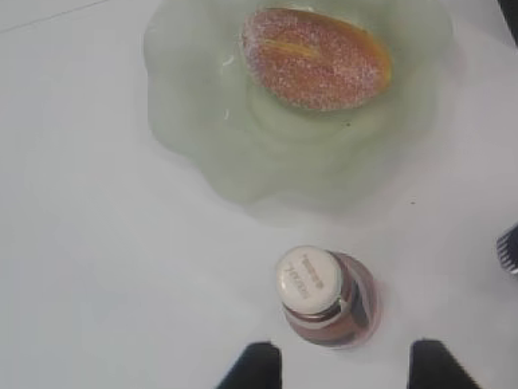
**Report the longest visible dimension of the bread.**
11.1 cm

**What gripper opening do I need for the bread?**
6.4 cm

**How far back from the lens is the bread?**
45.0 cm

